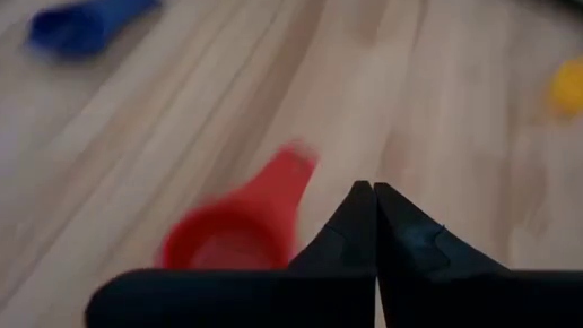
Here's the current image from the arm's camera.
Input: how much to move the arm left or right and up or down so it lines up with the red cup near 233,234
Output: I'd say 8.4 centimeters left and 8.6 centimeters down.
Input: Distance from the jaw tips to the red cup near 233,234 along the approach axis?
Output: About 10.9 centimeters along the axis.
